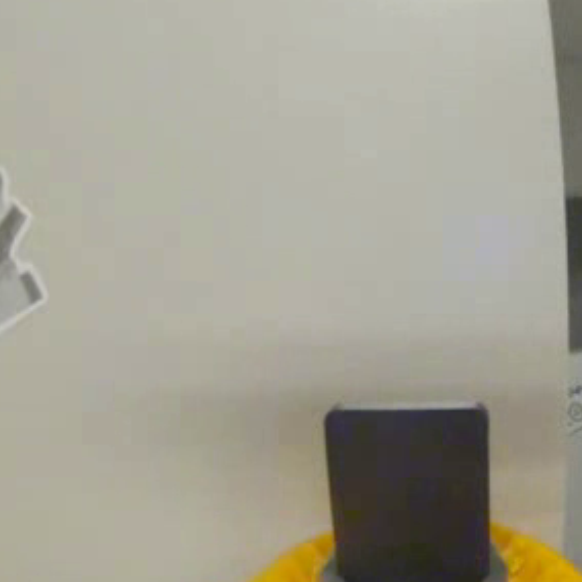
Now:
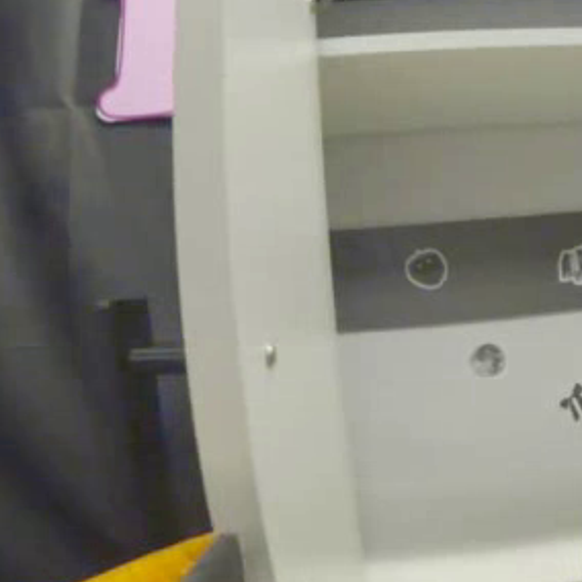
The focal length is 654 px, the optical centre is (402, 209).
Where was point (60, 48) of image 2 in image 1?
out of view
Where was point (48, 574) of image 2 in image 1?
hidden
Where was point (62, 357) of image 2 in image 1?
hidden
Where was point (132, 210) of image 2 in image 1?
hidden
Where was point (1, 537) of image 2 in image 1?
out of view
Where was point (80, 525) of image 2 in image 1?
hidden
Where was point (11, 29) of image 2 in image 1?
out of view
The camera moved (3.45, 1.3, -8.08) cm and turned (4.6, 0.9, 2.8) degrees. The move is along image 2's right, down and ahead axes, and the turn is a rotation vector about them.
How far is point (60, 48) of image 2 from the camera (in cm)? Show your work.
Same point in image 1: out of view, so can't triangulate
Depth by eye ≈ 75.8 cm
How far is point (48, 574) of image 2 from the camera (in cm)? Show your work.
Same point in image 1: hidden, so can't triangulate
Depth by eye ≈ 65.8 cm
